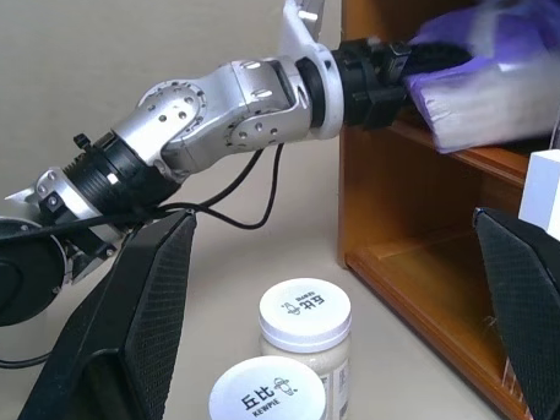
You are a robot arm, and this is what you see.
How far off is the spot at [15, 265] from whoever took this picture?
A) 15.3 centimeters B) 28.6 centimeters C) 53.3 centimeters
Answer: B) 28.6 centimeters
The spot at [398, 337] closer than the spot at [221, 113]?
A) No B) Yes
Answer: A) No
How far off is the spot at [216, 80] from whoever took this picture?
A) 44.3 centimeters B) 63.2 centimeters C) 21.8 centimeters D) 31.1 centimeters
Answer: D) 31.1 centimeters
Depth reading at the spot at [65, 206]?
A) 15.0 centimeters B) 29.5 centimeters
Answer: B) 29.5 centimeters
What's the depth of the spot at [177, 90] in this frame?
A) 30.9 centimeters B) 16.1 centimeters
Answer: A) 30.9 centimeters
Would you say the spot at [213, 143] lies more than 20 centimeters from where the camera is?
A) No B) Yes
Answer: B) Yes
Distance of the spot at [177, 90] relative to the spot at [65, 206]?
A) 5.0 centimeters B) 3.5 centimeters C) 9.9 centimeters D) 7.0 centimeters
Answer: C) 9.9 centimeters
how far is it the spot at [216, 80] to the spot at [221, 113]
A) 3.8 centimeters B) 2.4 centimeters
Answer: B) 2.4 centimeters
